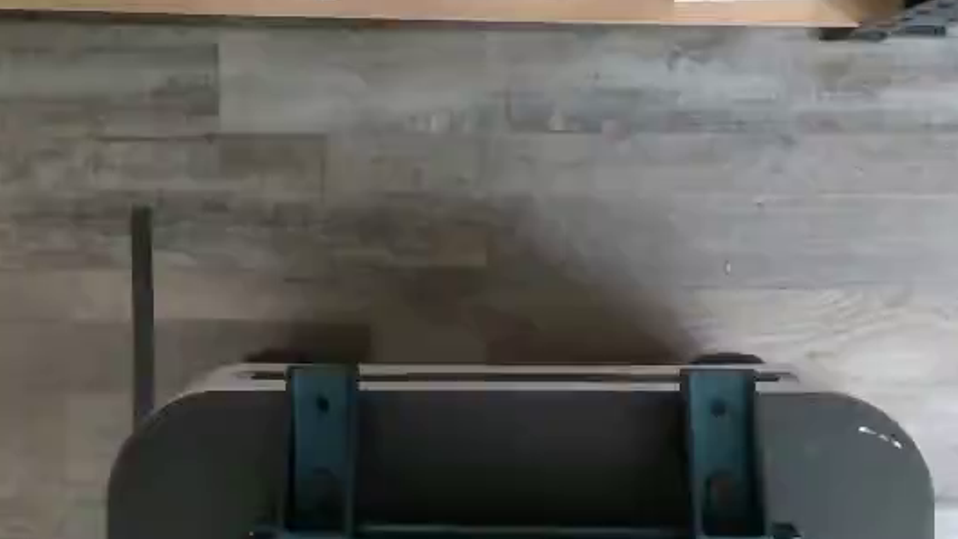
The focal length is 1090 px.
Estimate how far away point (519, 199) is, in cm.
99.4
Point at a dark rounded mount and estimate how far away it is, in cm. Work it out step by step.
Location: (519, 471)
Edges: (112, 466), (926, 466)
Span in pixels = 926 - 112 = 814 px
Real span ~ 50.4 cm
Distance from the camera = focal length * real span / span in pixels = 1090 * 50.4 / 814 = 67.5 cm
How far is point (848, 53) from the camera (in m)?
0.981
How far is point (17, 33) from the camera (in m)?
1.006
